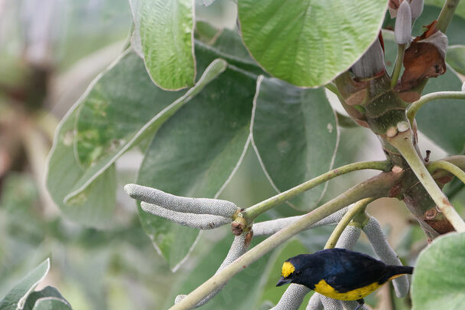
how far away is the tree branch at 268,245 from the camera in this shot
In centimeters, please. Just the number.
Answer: 79.8
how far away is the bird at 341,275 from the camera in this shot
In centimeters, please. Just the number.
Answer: 82.3
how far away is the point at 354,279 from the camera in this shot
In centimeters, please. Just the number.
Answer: 82.5
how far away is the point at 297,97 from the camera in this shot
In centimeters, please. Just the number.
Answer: 111.8
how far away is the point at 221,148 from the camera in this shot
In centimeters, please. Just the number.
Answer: 115.3
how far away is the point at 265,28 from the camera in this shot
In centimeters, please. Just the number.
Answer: 83.7
